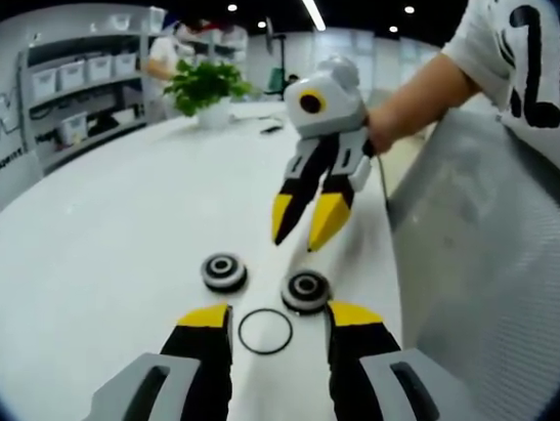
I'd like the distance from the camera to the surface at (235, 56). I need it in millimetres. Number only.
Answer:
3409
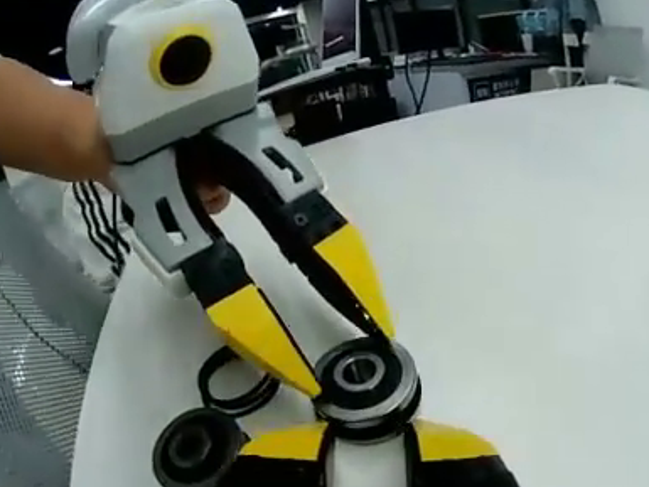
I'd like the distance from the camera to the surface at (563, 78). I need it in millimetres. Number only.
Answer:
1627
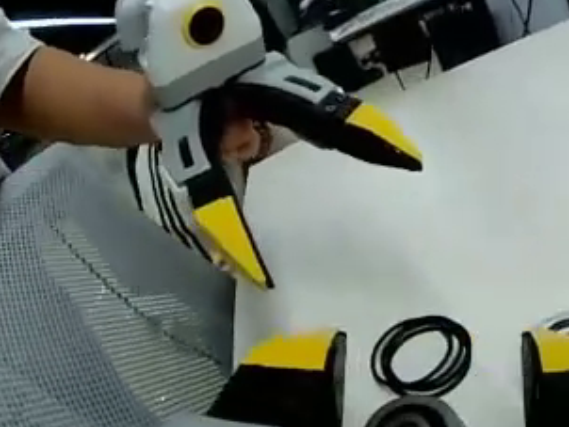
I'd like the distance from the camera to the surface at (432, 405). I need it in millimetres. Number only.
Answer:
139
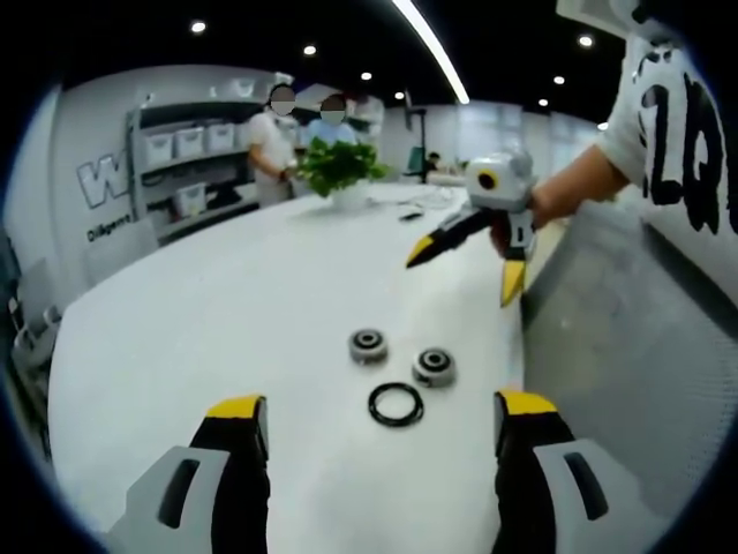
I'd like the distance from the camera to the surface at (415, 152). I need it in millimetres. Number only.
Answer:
1926
